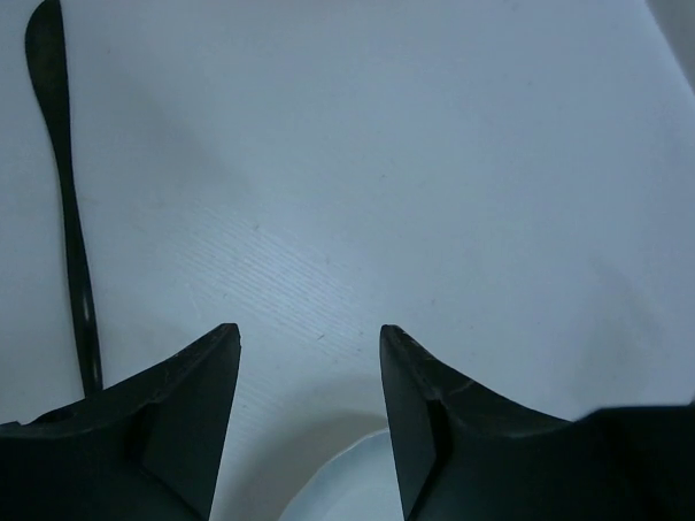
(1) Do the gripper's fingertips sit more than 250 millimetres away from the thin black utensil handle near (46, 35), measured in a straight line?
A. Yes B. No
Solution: B
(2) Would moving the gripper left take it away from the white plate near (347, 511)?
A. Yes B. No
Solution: A
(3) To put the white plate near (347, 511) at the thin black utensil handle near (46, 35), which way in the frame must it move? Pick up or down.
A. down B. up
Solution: B
